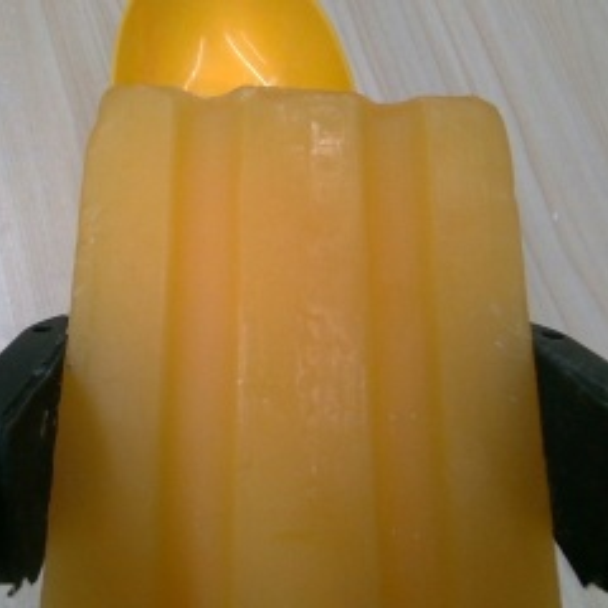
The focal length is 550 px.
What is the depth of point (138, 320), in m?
0.078
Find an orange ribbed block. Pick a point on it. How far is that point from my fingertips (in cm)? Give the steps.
Where the fingertips would meet: at (275, 335), depth ≈ 11.2 cm
Orange ribbed block: at (297, 459), depth ≈ 7.4 cm
Ahead = object depth - fingertip depth = 7.4 - 11.2 = -3.8 cm
Right of the fingertips ≈ 0.0 cm
Down from the fingertips ≈ 1.4 cm
Total distance = sqrt(ahead^2 + right^2 + down^2) = sqrt((-3.8)^2 + 0.0^2 + 1.4^2) = 4.0 cm
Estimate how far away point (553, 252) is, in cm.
22.8
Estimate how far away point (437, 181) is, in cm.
8.3
